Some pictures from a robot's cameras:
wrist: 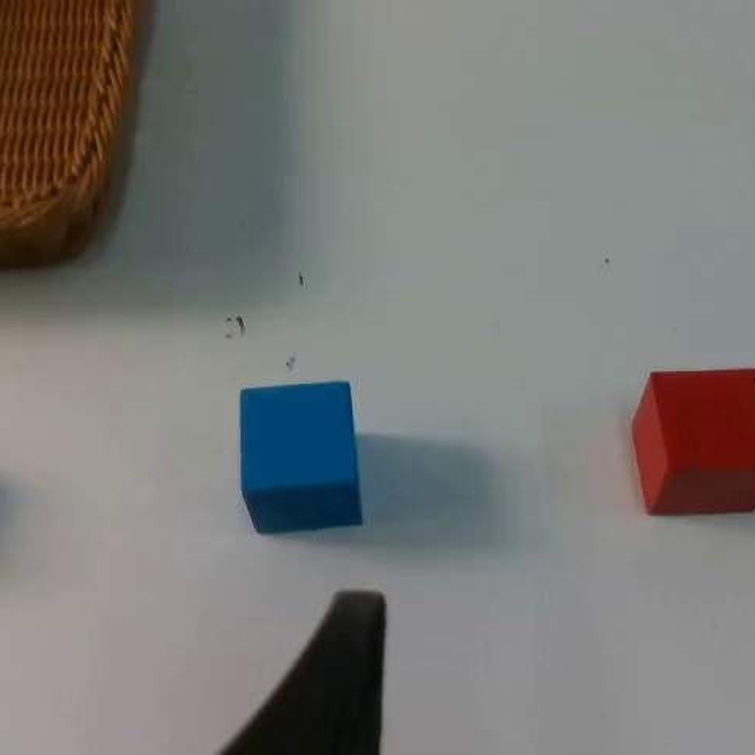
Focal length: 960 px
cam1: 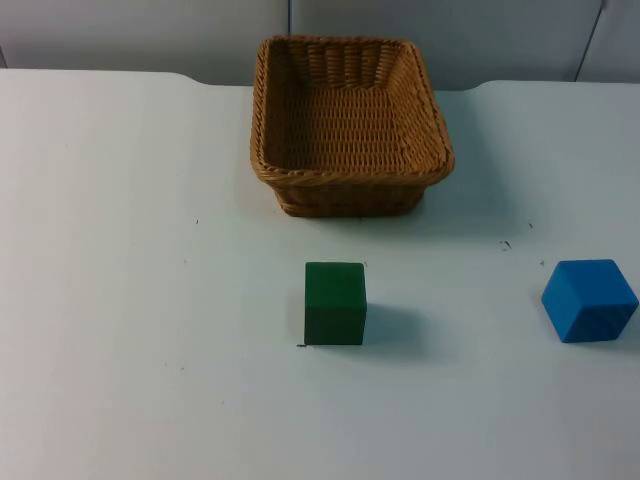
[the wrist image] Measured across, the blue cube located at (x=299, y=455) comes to 4.9 centimeters.
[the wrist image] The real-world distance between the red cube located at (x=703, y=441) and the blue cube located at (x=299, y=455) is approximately 17.3 centimeters.
